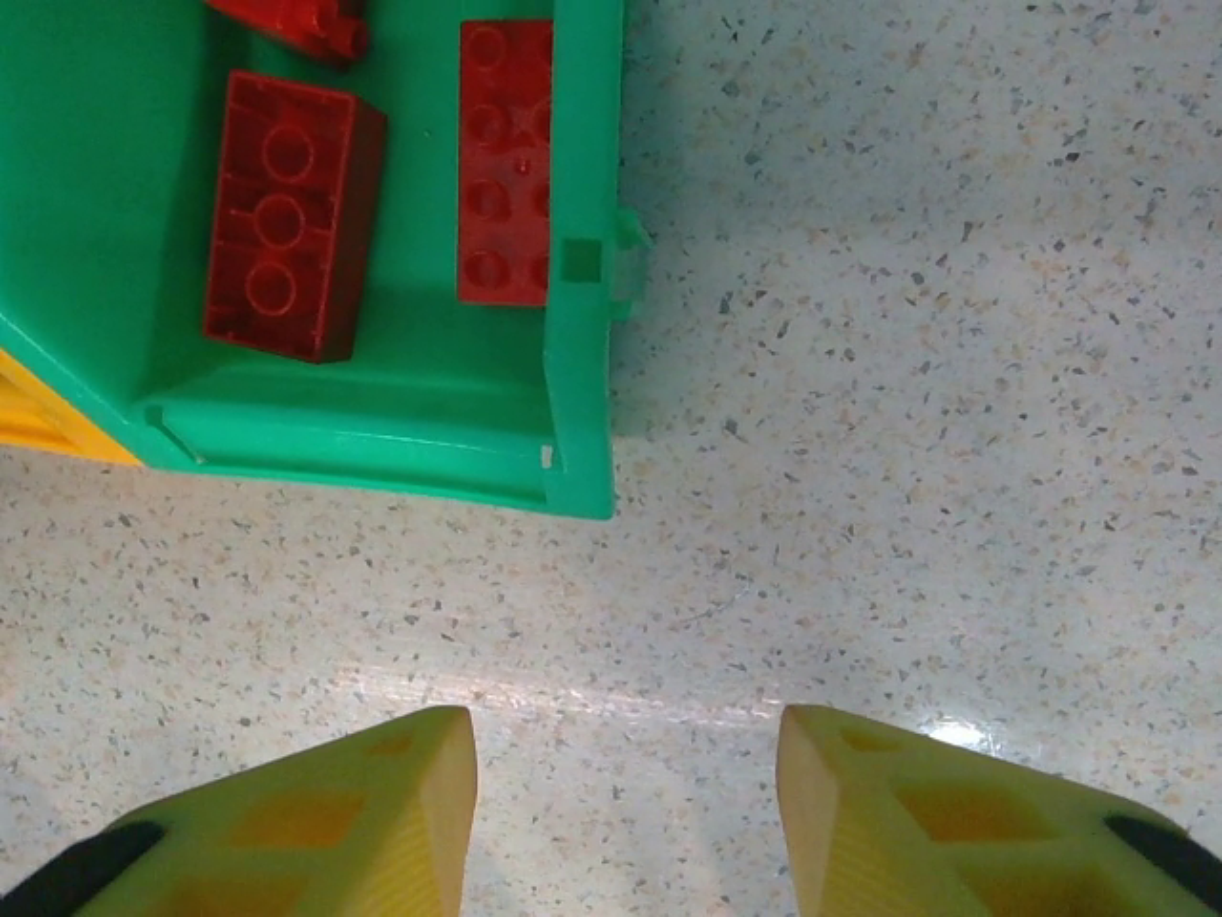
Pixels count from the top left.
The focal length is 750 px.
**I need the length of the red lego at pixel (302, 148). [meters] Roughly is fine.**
0.06 m

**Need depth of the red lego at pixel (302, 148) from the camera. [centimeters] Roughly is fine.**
18 cm

